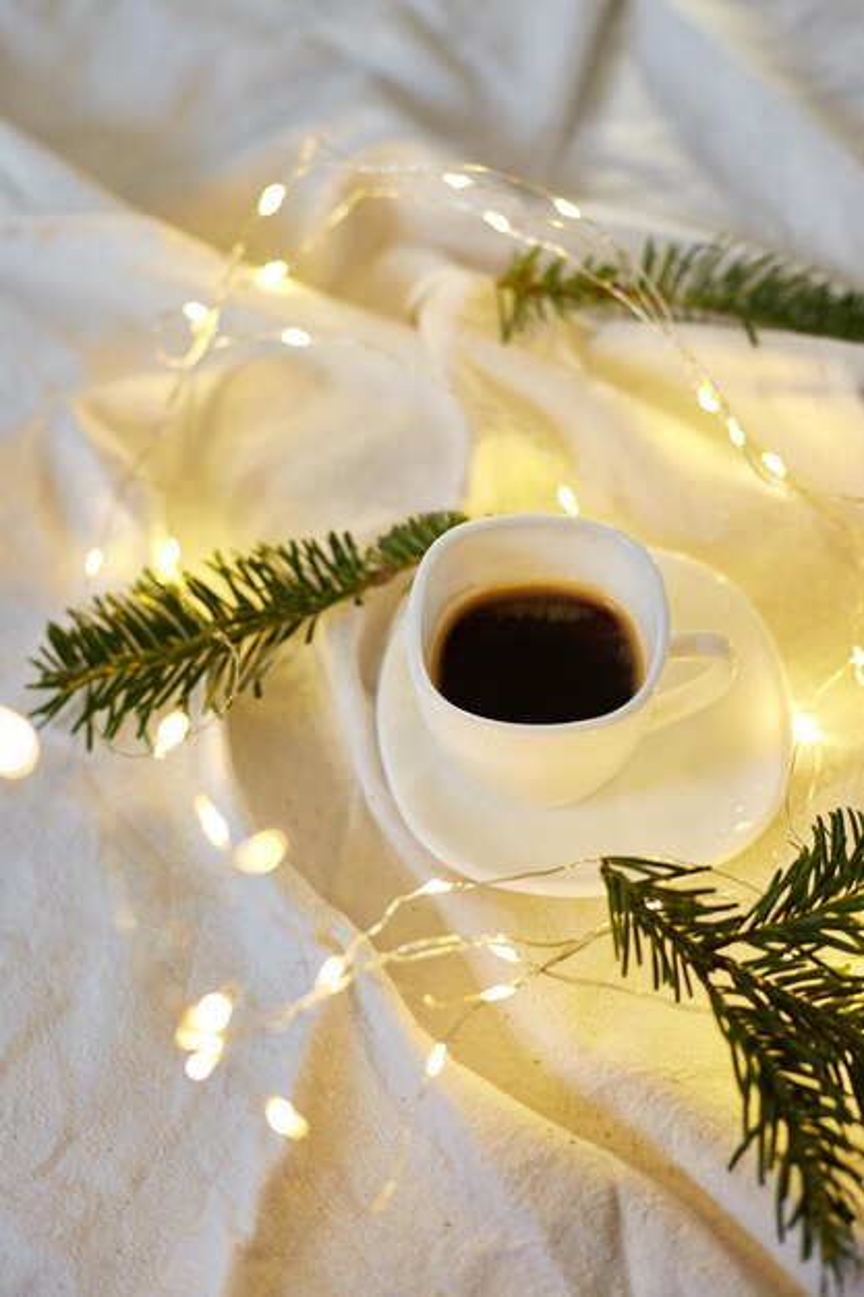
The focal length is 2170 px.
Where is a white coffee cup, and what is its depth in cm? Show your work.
Pixel: (587, 572)
Opposite edges: (450, 531), (632, 751)
Size in pixels = sqrt((632 - 450)**2 + (751 - 531)**2) = 286 px
Physical size ~ 9.2 cm
Distance from the camera = focal length * physical size / size in pixels = 2170 * 9.2 / 286 = 69.8 cm
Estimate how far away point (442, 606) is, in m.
0.711
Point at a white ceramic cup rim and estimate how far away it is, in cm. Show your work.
Pixel: (550, 525)
Opposite edges: (405, 626), (668, 620)
Size in pixels = sqrt((668 - 405)**2 + (626 - 620)**2) = 263 px
Physical size ~ 8.2 cm
Distance from the camera = focal length * physical size / size in pixels = 2170 * 8.2 / 263 = 67.7 cm
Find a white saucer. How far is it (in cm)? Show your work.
Pixel: (655, 788)
Opposite edges: (411, 825), (788, 717)
Size in pixels = sqrt((788 - 411)**2 + (825 - 717)**2) = 392 px
Physical size ~ 12.9 cm
Distance from the camera = focal length * physical size / size in pixels = 2170 * 12.9 / 392 = 71.4 cm
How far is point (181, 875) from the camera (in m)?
0.719
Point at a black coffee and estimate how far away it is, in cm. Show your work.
Pixel: (537, 655)
Opposite edges: (434, 655), (639, 655)
Size in pixels = 639 - 434 = 205 px
Physical size ~ 6.7 cm
Distance from the camera = focal length * physical size / size in pixels = 2170 * 6.7 / 205 = 70.9 cm
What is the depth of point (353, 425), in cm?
82.2
